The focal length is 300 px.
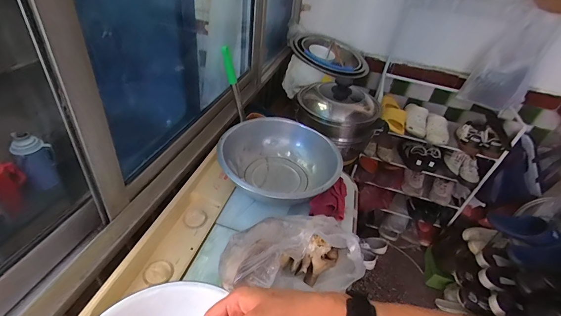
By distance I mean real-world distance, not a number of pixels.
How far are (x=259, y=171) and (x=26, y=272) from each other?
0.552 m

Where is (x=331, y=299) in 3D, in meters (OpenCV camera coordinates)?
(0.061, 0.170, 0.363)

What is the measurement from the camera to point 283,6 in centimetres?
139.1

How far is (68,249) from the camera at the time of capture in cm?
54.6

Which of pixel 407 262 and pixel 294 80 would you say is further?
pixel 407 262

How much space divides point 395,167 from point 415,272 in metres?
0.707

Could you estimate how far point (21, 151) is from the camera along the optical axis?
177.6 cm

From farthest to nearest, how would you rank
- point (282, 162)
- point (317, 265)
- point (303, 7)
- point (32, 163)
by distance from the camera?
point (32, 163) > point (303, 7) > point (282, 162) > point (317, 265)

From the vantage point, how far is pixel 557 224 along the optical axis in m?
1.175

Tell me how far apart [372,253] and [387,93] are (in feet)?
3.113

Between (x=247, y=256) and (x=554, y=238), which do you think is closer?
(x=247, y=256)

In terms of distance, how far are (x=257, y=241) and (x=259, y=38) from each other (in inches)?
29.03

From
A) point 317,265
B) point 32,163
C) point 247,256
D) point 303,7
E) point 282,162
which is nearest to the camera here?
point 247,256

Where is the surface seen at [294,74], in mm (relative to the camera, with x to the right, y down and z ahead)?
(61, -373, 1361)

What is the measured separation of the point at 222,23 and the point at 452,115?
4.215ft

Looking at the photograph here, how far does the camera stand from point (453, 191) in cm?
174.7

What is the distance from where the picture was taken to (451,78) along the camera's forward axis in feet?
4.889

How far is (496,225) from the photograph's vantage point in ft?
3.902

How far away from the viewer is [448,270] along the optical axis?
165.7cm

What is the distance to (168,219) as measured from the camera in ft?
2.330

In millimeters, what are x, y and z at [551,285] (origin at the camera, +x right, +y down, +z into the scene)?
(867, 405, 970)

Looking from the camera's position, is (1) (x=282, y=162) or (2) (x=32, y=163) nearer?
(1) (x=282, y=162)

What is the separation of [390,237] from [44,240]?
1.845m
